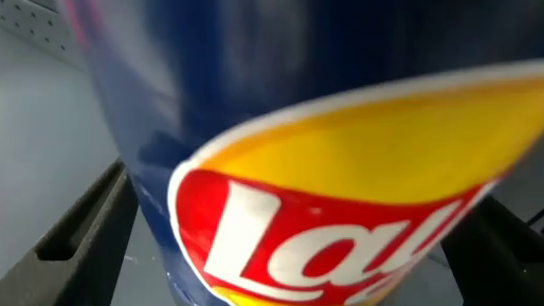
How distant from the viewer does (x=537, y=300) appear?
6.9 cm

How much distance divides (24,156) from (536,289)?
1.145 feet

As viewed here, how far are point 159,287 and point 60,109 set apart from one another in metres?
0.221

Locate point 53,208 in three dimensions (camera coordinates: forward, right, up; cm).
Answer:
(25.3, -16.6, -4.2)

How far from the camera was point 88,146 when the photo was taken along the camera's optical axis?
0.302 meters

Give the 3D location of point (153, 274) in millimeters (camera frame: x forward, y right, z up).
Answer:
(219, -77, -79)

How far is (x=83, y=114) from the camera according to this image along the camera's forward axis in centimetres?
33.0

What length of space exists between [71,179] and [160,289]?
0.129 metres

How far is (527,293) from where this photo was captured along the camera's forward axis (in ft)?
0.235

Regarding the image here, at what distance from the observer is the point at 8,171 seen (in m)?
0.279

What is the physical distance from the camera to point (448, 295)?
0.216 meters

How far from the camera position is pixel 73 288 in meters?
0.067

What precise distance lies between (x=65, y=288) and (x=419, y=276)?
21.5 cm

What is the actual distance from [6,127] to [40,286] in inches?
12.89

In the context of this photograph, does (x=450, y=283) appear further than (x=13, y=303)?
Yes

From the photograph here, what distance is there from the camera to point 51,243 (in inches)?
2.96

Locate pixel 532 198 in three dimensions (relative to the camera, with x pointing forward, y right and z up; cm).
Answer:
(15.8, 11.7, -2.1)

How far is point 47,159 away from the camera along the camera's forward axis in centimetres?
28.9

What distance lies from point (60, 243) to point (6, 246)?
210mm
